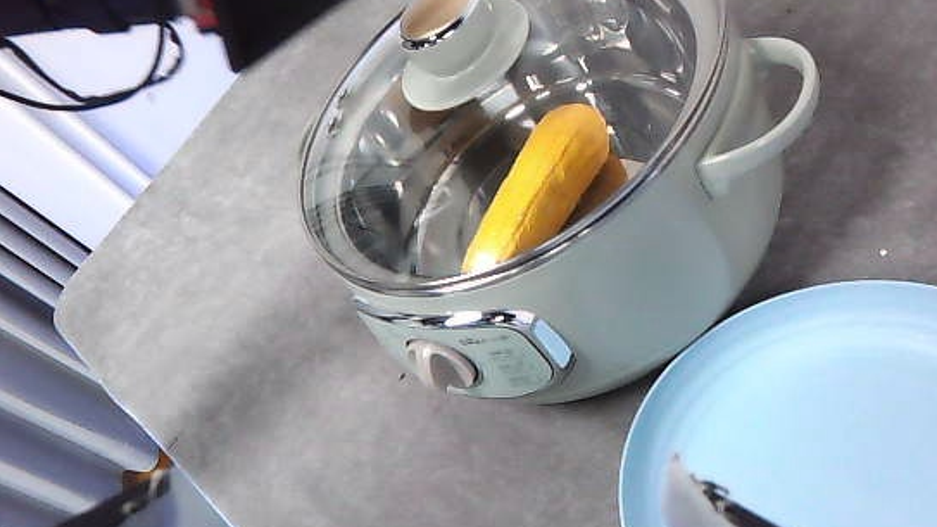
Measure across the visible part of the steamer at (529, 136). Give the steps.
Real size ≈ 21.9 cm
Edges: (401, 13), (718, 316)
Apparent size = √((718 - 401)² + (316 - 13)²) = 439 px
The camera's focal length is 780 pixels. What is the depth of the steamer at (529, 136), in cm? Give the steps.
Distance = focal length × real size / apparent size = 780 × 21.9 / 439 = 38.9 cm
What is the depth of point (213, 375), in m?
0.63
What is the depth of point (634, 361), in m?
0.40
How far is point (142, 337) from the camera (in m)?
0.71
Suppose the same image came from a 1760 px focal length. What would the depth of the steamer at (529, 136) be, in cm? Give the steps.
Distance = focal length × real size / apparent size = 1760 × 21.9 / 439 = 87.8 cm
